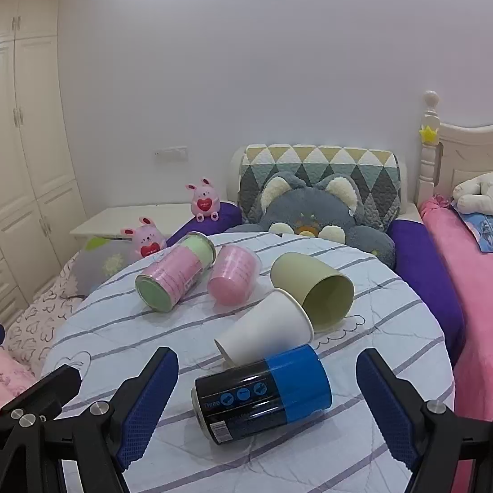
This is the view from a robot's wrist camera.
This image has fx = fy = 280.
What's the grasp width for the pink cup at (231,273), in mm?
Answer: 62 millimetres wide.
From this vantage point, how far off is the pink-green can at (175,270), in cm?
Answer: Depth: 37.0 centimetres.
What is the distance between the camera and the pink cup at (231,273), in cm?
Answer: Looks like 36.0 centimetres.
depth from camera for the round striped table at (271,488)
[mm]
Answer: About 179 millimetres.
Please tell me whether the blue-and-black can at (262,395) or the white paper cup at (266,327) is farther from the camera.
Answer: The white paper cup is the farther one.
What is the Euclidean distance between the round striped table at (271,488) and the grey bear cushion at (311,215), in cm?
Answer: About 86.6 centimetres apart.
